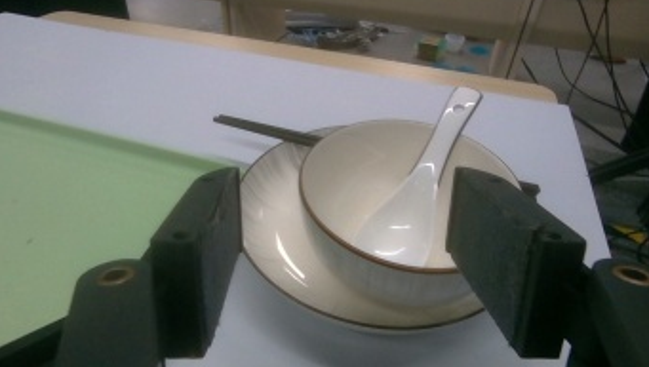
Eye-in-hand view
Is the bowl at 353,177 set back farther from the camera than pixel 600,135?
no
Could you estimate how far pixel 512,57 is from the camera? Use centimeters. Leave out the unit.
144.5
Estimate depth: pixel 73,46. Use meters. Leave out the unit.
0.514
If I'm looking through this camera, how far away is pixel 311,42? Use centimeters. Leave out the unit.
200.4
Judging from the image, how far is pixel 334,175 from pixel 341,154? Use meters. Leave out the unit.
0.015
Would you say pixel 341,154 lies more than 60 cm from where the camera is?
no
